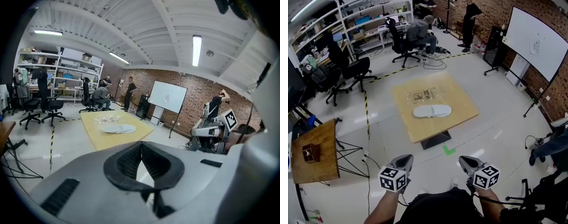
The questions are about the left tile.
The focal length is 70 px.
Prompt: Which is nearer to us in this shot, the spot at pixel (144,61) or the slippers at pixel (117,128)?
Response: slippers at pixel (117,128)

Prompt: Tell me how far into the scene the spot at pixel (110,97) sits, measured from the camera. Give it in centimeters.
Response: 475.8

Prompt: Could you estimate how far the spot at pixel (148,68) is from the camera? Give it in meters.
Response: 3.144

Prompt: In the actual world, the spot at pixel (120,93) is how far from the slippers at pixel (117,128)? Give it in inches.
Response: 168.4

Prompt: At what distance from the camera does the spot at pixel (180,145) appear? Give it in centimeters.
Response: 171.4

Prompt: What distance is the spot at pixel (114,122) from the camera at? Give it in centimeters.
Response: 64.5

